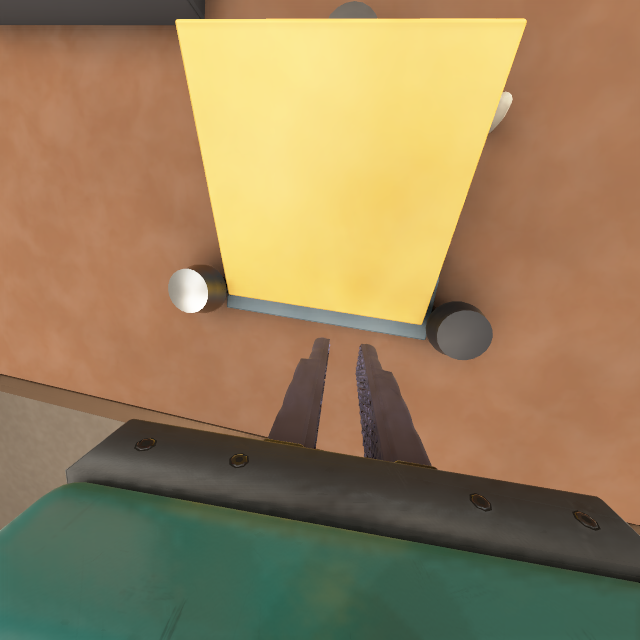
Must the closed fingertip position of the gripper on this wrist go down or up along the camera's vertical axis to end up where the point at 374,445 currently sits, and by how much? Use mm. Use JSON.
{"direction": "down", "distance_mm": 21}

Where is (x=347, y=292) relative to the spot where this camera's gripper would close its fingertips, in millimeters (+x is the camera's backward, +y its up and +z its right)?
(-48, 53, 8)

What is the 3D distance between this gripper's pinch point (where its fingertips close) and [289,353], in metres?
0.121

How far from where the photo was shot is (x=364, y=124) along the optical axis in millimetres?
176

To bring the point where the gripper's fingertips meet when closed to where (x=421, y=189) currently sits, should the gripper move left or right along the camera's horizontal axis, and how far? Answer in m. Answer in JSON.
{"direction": "right", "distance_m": 0.054}

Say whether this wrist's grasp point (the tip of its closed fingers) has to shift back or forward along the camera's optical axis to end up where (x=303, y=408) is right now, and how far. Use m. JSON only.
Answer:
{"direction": "back", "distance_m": 0.096}

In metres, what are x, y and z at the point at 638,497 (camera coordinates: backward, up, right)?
(-0.277, -0.182, 0.327)

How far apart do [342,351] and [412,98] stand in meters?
0.221

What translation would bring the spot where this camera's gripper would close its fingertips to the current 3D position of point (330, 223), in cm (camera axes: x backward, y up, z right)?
(-1.3, 10.5, -0.9)

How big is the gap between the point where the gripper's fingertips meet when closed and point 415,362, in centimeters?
12.1

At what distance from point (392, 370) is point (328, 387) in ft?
0.248

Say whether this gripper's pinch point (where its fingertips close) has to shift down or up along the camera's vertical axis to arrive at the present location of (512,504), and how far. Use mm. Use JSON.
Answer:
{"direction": "down", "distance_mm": 17}

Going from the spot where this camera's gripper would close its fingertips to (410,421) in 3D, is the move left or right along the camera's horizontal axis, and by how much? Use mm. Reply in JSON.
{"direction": "right", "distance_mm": 20}

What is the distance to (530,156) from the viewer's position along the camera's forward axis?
23.5 cm

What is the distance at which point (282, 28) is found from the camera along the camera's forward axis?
157mm

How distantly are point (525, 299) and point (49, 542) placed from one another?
32.8 cm

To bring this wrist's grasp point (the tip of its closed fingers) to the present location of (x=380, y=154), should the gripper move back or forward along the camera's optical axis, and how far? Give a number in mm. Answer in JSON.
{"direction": "back", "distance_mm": 22}

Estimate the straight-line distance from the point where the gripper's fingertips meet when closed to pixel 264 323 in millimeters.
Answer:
136

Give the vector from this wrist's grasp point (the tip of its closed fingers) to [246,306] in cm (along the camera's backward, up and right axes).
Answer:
(-9.7, 4.2, -10.0)

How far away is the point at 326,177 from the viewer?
0.199 m
